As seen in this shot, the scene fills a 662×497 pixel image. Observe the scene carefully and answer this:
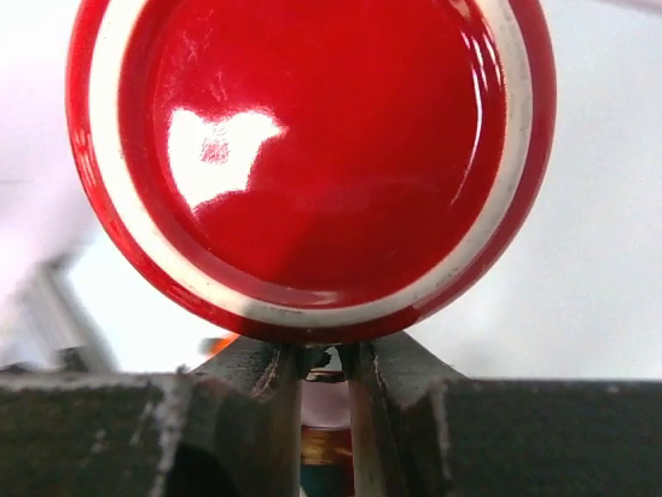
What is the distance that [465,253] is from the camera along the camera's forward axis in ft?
0.292

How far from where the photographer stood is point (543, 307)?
43.0 centimetres

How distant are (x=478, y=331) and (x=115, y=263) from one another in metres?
0.562

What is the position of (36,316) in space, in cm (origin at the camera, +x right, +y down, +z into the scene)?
(-49.9, 11.5, 79.6)

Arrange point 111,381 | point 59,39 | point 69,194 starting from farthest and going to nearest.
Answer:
point 69,194
point 59,39
point 111,381

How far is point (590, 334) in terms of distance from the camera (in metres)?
0.406

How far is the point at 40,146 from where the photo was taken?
72.4 cm

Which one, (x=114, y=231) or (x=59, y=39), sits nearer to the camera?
(x=114, y=231)

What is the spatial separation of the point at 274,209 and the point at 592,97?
1.575 ft

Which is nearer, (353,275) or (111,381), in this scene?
(111,381)

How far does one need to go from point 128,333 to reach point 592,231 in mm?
603

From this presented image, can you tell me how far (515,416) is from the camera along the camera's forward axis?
33mm

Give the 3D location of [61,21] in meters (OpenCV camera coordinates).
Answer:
(-0.380, -0.319, 0.648)

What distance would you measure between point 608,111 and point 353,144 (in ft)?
1.515

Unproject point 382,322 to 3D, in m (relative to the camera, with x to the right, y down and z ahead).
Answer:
(0.010, 0.014, 0.092)

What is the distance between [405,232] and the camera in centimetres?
8.9

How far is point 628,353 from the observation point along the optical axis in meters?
0.389

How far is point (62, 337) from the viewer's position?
745mm

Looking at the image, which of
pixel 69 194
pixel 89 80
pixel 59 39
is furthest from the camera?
pixel 69 194

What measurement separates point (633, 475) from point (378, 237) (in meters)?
0.062

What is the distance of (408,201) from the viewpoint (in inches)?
3.45

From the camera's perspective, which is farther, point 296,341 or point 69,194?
point 69,194
